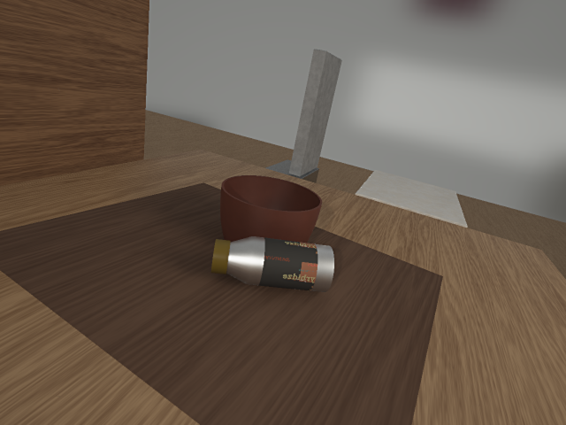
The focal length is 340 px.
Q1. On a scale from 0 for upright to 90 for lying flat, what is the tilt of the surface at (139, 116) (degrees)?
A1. 0°

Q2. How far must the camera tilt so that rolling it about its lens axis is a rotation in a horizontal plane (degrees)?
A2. 69°

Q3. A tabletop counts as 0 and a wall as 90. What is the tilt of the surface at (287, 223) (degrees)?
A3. 87°

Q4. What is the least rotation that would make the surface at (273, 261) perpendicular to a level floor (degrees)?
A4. 33°

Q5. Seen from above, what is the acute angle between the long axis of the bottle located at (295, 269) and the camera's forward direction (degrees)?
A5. 80°

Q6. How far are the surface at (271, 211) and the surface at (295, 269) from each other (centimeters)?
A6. 6 cm

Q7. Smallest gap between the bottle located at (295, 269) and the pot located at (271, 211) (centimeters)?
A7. 1 cm

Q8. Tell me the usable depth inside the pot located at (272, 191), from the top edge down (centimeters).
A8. 6 cm

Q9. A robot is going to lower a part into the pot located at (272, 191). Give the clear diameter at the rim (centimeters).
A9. 11 cm

